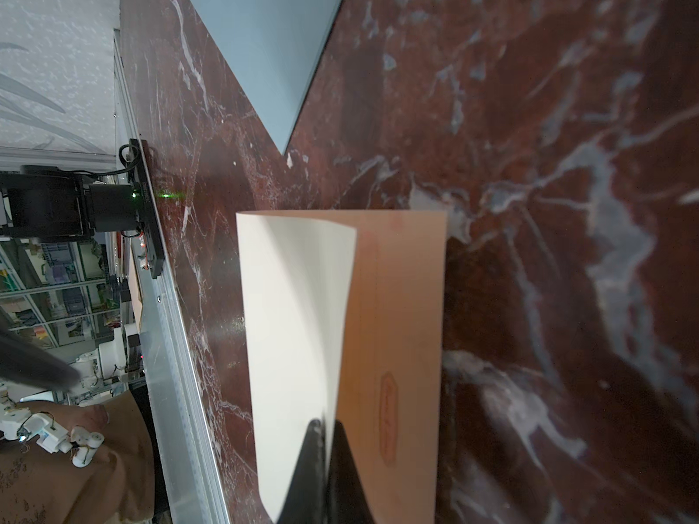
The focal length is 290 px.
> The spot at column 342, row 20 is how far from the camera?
~4.1 in
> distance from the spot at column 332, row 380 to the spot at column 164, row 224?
~14.0 in
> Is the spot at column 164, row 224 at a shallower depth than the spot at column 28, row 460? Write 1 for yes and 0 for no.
1
